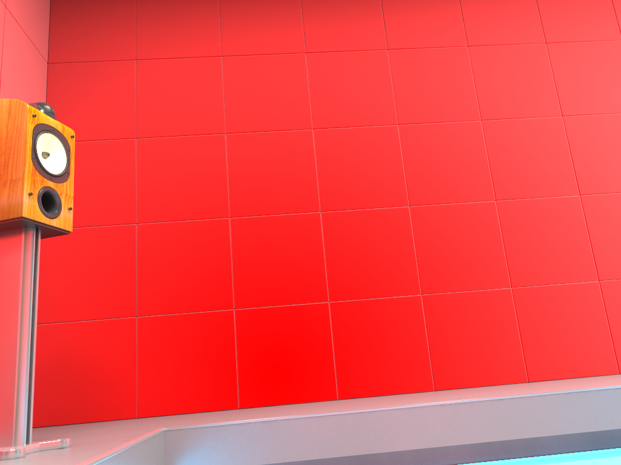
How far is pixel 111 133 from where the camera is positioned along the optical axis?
3.02 metres

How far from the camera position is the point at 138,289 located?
9.21 ft

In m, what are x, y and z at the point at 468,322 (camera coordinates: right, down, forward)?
(0.84, 0.48, 2.86)

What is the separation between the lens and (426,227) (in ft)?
9.80

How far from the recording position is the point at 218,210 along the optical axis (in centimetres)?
294

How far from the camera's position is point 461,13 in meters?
3.36

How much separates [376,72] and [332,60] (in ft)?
0.91

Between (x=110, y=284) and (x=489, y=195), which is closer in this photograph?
(x=110, y=284)

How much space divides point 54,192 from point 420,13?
8.41 feet

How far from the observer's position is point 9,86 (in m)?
2.61

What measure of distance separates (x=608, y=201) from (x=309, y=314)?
6.05ft

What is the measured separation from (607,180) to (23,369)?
10.1ft

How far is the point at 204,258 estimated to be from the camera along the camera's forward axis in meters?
2.87

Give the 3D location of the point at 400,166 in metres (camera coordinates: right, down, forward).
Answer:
(0.51, -0.38, 3.07)

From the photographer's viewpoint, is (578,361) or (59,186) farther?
(578,361)

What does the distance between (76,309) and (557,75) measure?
3075mm

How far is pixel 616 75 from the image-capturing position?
3.31 m

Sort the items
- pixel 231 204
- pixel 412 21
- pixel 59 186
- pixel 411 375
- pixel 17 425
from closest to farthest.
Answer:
pixel 17 425 < pixel 59 186 < pixel 411 375 < pixel 231 204 < pixel 412 21

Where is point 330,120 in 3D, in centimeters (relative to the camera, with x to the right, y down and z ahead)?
(11, -65, 312)

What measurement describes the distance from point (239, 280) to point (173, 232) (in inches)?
17.6

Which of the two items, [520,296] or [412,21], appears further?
[412,21]

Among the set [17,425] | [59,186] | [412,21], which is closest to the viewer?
[17,425]

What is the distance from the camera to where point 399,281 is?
9.51 feet
